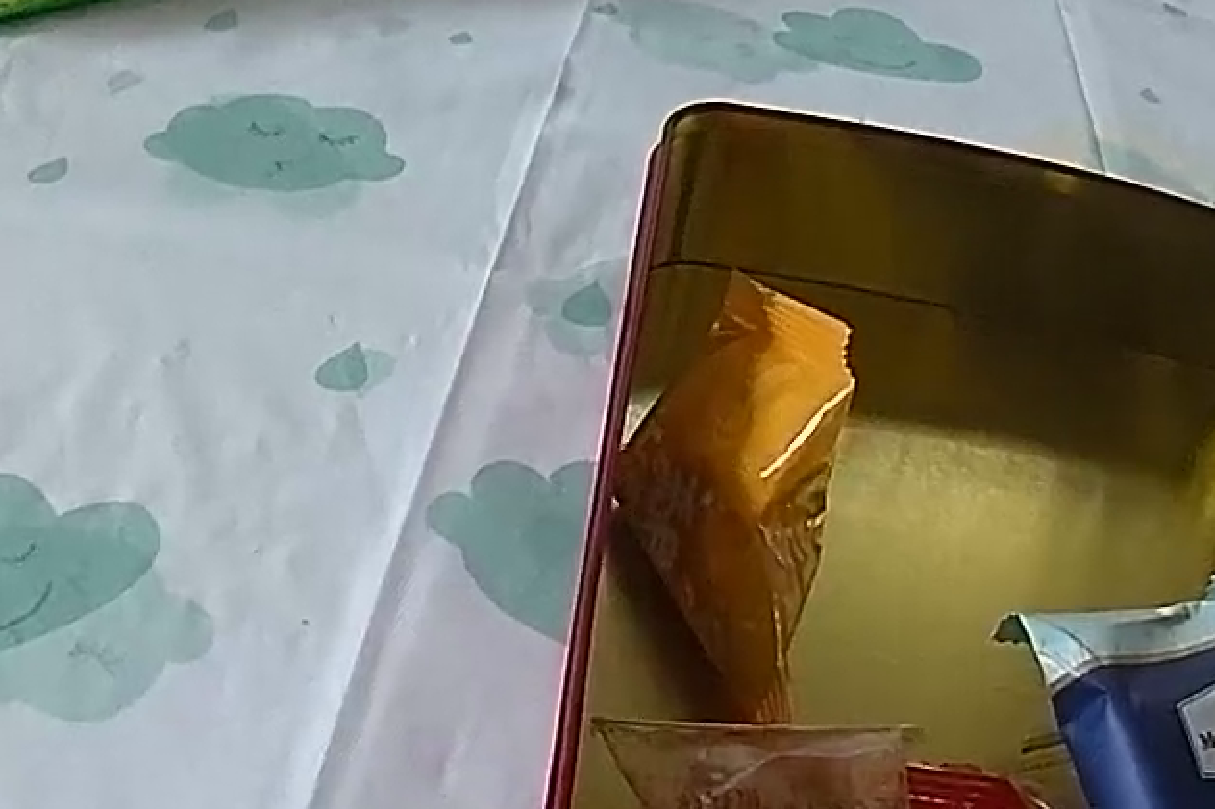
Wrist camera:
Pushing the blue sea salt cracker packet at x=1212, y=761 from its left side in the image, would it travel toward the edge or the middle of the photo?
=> the edge
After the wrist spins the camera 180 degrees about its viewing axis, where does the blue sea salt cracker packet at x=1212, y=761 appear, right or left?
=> left
